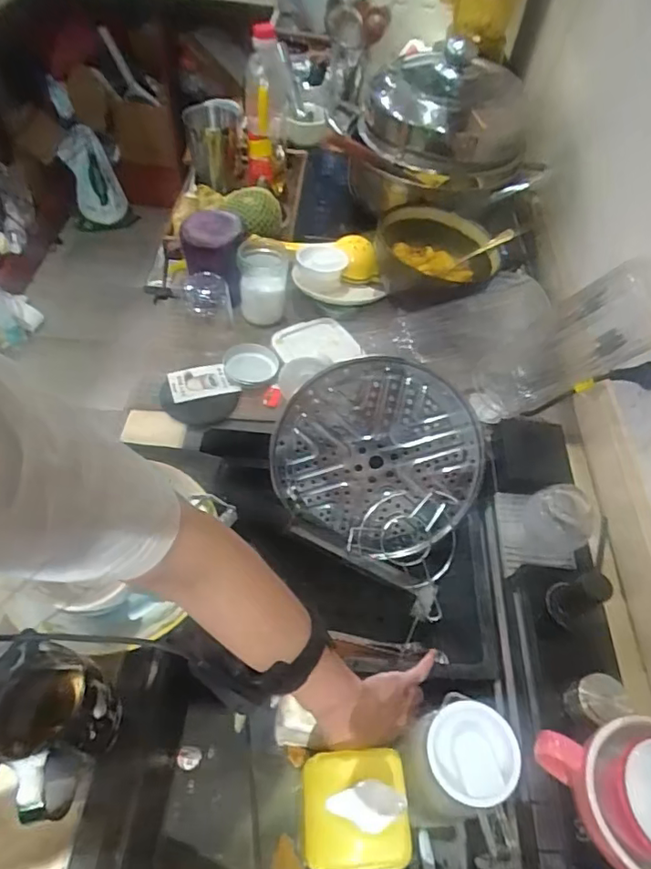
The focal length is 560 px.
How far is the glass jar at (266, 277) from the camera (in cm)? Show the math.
Edge pixels: (263, 239), (263, 327)
Physical span ≈ 11.4 cm
Span in pixels = 327 − 239 = 88 px
Distance = focal length × physical span ÷ span in pixels = 560 × 11.4 ÷ 88 = 72.5 cm
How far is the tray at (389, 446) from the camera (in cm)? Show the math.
Edge pixels: (269, 458), (484, 458)
Physical span ≈ 25.2 cm
Span in pixels = 484 − 269 = 215 px
Distance = focal length × physical span ÷ span in pixels = 560 × 25.2 ÷ 215 = 65.6 cm
